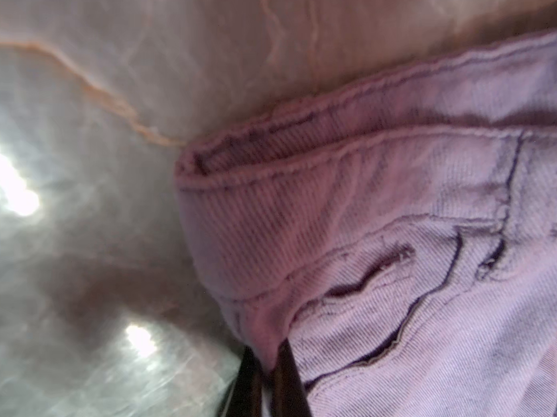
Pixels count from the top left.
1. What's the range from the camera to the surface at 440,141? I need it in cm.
About 8.3 cm
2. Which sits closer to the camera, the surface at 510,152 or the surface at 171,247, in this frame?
The surface at 171,247
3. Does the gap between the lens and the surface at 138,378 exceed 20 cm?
No
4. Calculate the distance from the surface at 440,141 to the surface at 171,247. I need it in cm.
About 8.3 cm
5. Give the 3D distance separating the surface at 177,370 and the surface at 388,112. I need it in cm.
About 9.6 cm
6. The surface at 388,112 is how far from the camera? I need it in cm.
About 7.5 cm
